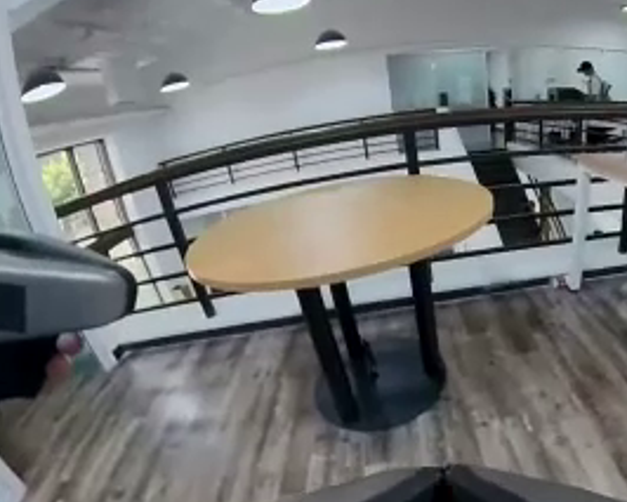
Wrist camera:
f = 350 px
<question>between pixel (243, 175) and pixel (133, 364) which is further from camera
Format: JSON</question>
<answer>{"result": "pixel (243, 175)"}</answer>
<question>How far from pixel (350, 361) is pixel (489, 352) (centimetres)? A rough figure will do. Format: JSON</question>
<answer>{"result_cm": 64}</answer>
<question>For this image, determine the depth of pixel (350, 361). (Unit: centimetres) A rough figure will do. Format: JSON</question>
<answer>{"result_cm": 161}</answer>
<question>Say the depth of pixel (272, 491). (Unit: centimetres) A rough figure will do. Format: JSON</question>
<answer>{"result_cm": 110}</answer>
<question>Need to know the nearer one: pixel (489, 352) or pixel (317, 243). Format: JSON</question>
<answer>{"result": "pixel (317, 243)"}</answer>
<question>Tell me the distance from the viewpoint to pixel (201, 64). (Unit: centimetres) A rough figure will do. Format: JSON</question>
<answer>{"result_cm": 693}</answer>
